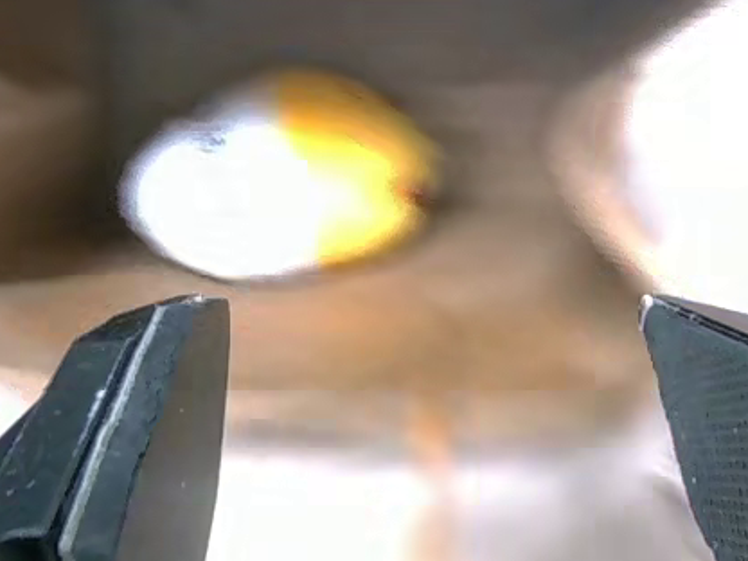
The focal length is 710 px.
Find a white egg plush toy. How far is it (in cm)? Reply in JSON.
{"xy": [295, 175], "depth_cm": 20.3}
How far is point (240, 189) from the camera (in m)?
0.203
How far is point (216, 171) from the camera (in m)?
0.203
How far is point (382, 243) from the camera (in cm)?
21.4
